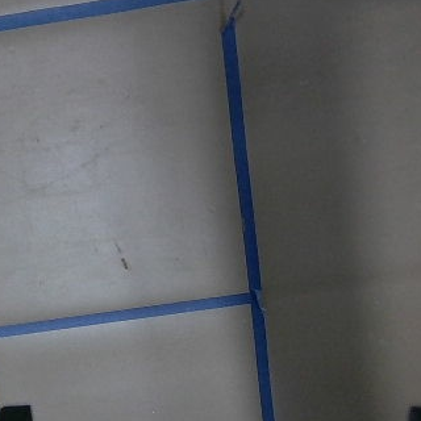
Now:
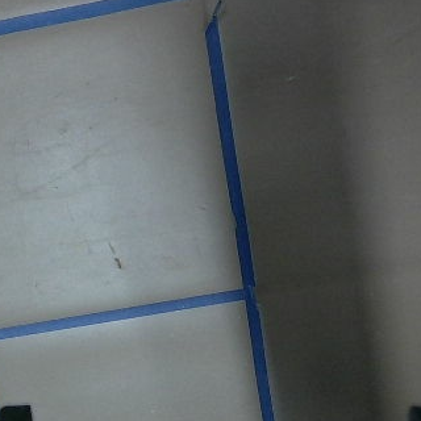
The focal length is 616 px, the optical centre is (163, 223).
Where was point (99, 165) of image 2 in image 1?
[109, 164]
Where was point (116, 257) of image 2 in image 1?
[122, 257]
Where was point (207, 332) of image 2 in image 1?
[211, 334]
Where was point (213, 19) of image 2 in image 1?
[230, 20]
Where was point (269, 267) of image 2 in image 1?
[276, 272]
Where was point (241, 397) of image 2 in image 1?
[242, 401]
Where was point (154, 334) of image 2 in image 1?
[158, 336]
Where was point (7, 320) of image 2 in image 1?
[9, 318]
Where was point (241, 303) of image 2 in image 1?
[246, 306]
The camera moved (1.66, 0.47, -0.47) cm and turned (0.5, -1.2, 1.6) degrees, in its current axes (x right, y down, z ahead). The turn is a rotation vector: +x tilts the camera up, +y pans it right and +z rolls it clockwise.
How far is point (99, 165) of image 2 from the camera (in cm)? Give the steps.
Same point in image 1: (109, 164)
Lens distortion: small
With the camera's turn undone = (109, 164) rotated by (-0.5, 1.2, -1.6) degrees = (120, 171)
Parallax in x = 120 - 99 = 21 px
Pixels from centre = 120 - 163 = -43 px
Depth = (focal length * move right - pixels from centre * move ahead) / parallax = (616 * 1.66 - (-43) * (-0.47)) / 21 = (1022.56 - 20.21) / 21 = 1002.35 / 21 = 47.7 cm
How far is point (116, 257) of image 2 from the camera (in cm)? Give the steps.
Same point in image 1: (122, 257)
Lens distortion: small
With the camera's turn undone = (122, 257) rotated by (-0.5, 1.2, -1.6) degrees = (136, 263)
Parallax in x = 136 - 116 = 20 px
Pixels from centre = 136 - 163 = -27 px
Depth = (focal length * move right - pixels from centre * move ahead) / parallax = (616 * 1.66 - (-27) * (-0.47)) / 20 = (1022.56 - 12.69) / 20 = 1009.87 / 20 = 50.5 cm
